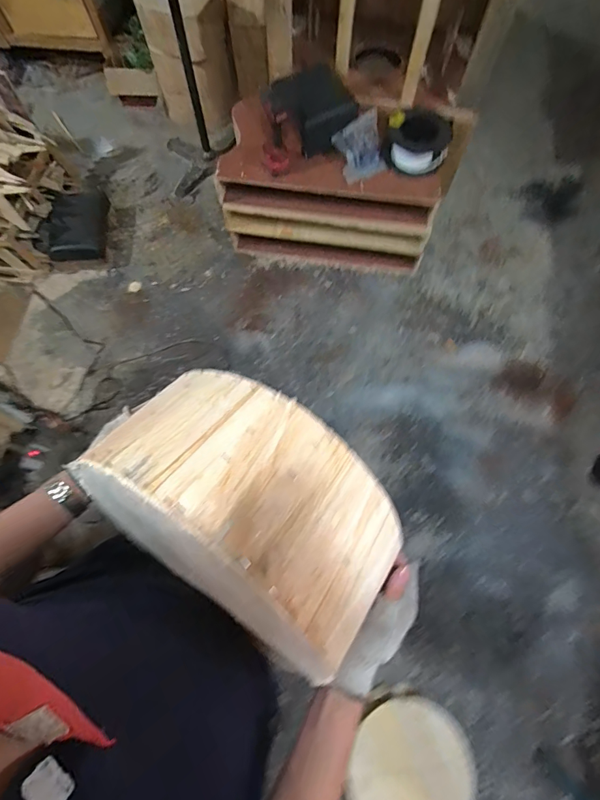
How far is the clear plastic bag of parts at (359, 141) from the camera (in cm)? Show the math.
Opposite edges: (352, 120), (372, 176)
True span ≈ 21.1 cm
Span in pixels = √((372 - 352)² + (176 - 120)²) = 59 px
Focal length ≈ 400 px
Depth = focal length · true span / span in pixels = 400 · 21.1 / 59 = 143.1 cm
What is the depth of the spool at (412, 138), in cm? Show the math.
Opposite edges: (382, 141), (451, 141)
True span ≈ 23.6 cm
Span in pixels = 451 - 382 = 69 px
Depth = focal length · true span / span in pixels = 400 · 23.6 / 69 = 136.8 cm
